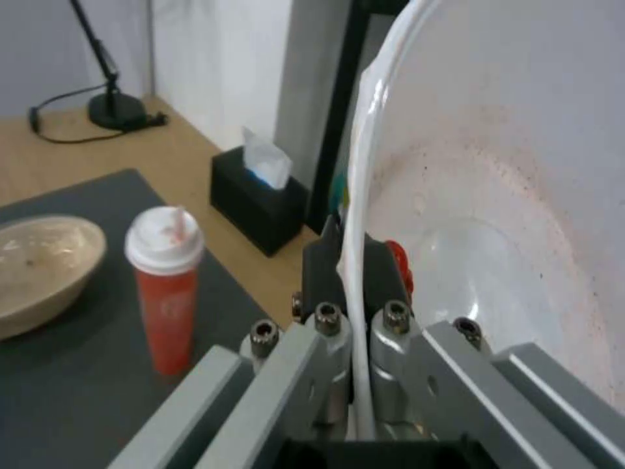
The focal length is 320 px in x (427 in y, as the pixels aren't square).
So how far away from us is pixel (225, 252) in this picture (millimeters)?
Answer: Approximately 674mm.
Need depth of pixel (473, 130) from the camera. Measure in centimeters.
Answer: Approximately 18.0cm.
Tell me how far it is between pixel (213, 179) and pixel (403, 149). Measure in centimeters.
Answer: Approximately 62.1cm.
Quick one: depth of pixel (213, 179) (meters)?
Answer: Approximately 0.724m.
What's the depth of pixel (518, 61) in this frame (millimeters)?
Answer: Approximately 158mm.
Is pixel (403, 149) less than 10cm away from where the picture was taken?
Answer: No.
